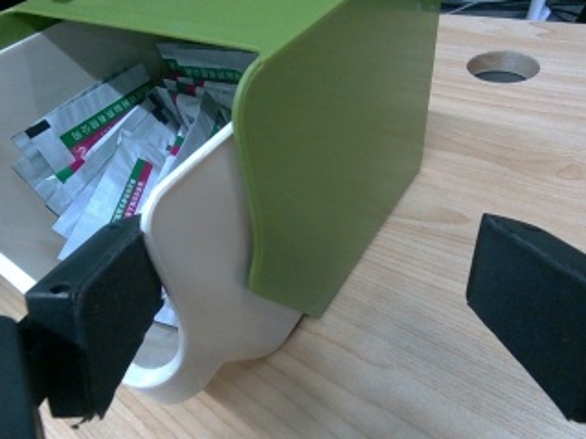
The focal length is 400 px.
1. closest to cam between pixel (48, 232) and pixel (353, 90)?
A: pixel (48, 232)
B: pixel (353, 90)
B: pixel (353, 90)
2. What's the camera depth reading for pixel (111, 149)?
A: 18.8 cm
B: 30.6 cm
A: 18.8 cm
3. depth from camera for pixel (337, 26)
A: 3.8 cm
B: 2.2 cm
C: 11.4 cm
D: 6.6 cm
C: 11.4 cm
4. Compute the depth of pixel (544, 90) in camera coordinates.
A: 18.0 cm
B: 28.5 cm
B: 28.5 cm
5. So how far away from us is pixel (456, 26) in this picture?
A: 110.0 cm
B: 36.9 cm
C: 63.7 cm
B: 36.9 cm
